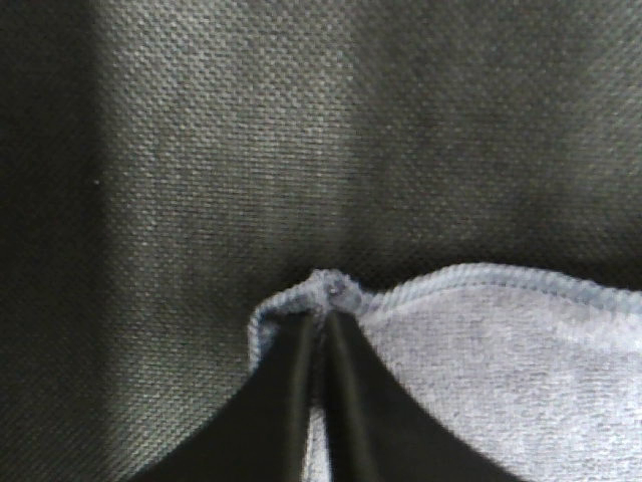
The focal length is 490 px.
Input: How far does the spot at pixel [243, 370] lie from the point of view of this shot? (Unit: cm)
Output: 12.8 cm
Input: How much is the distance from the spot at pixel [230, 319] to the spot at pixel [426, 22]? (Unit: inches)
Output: 3.3 in
